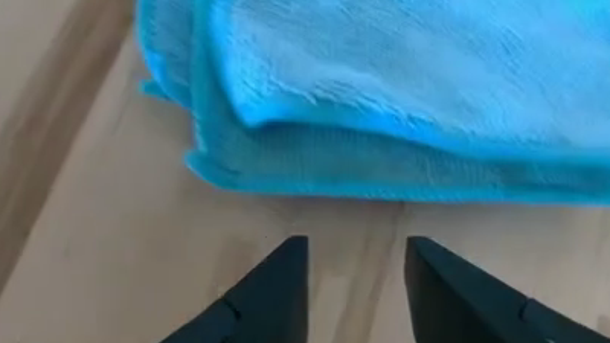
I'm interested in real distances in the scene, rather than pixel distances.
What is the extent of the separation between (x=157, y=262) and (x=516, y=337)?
103 mm

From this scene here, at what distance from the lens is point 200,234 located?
0.144 m

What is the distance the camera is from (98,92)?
0.464ft

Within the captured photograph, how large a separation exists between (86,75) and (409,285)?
0.106 metres

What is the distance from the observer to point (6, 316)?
0.127 meters

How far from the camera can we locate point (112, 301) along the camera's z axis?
134mm

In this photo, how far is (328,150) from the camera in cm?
13.9

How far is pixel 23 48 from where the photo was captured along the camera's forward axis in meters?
0.138

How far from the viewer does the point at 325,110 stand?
0.424ft

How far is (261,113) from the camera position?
5.00 inches

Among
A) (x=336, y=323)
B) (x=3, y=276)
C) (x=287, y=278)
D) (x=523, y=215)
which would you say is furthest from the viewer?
(x=523, y=215)

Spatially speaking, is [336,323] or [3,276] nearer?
[3,276]

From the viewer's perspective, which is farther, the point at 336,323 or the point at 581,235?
the point at 581,235

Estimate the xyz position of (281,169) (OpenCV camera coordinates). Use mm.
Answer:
(-6, 0, 137)

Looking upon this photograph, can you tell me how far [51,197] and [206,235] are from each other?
0.140 ft

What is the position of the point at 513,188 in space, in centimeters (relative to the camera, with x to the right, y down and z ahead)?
(6.4, 0.5, 15.0)

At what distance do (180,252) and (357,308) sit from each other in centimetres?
5.7

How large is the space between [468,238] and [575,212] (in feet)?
0.158

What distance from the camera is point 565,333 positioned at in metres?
0.063

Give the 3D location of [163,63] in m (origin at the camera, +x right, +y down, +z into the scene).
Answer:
(-0.039, -0.030, 0.139)

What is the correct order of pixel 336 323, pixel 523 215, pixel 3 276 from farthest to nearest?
pixel 523 215 > pixel 336 323 > pixel 3 276

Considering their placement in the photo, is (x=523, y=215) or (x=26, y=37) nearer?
(x=26, y=37)

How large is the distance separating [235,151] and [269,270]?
0.056m
